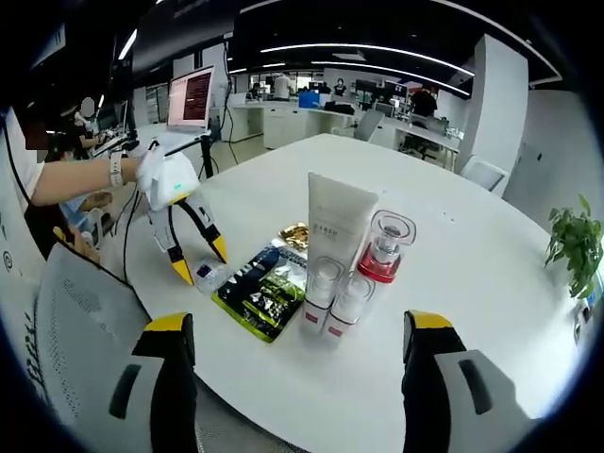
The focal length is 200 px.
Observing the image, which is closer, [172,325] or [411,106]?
[172,325]

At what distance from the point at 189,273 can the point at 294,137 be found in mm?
2715

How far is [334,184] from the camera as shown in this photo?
15.2cm

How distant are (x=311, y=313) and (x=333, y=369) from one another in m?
0.08

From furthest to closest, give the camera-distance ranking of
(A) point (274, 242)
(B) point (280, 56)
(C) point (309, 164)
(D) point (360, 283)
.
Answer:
(B) point (280, 56)
(C) point (309, 164)
(A) point (274, 242)
(D) point (360, 283)

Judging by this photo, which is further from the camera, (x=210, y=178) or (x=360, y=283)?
(x=210, y=178)

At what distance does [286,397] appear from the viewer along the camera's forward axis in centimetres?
16.3

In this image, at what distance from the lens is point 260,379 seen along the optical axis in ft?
0.59

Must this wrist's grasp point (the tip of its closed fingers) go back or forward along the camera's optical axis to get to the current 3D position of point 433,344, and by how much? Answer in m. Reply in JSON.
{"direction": "back", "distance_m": 0.064}

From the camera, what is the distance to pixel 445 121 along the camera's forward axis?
245.4cm

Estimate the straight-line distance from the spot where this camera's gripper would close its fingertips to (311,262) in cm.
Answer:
6.9

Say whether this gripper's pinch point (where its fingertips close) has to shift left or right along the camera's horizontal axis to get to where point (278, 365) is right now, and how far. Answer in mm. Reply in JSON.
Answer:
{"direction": "left", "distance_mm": 35}

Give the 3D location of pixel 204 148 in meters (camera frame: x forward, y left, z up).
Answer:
(0.727, 0.398, 0.330)

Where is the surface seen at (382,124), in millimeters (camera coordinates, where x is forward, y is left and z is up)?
(1931, -957, 1182)

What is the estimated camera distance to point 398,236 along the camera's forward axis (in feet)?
0.46

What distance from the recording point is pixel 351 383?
17.6 centimetres

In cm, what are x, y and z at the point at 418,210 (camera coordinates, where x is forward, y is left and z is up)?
(47.3, -32.4, 4.4)

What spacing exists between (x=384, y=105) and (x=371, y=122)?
200.2 cm

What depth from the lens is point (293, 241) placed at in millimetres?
368

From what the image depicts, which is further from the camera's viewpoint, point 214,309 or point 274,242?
point 274,242

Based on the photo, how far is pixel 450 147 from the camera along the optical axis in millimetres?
1644

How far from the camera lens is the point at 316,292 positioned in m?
0.17

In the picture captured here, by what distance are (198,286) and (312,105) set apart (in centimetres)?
279.7

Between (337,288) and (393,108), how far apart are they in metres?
4.04

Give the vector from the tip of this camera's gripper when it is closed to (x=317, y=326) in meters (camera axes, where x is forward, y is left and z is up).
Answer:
(0.076, -0.009, -0.055)

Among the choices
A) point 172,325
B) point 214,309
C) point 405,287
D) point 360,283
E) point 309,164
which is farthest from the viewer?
point 309,164

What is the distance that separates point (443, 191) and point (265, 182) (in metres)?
0.63
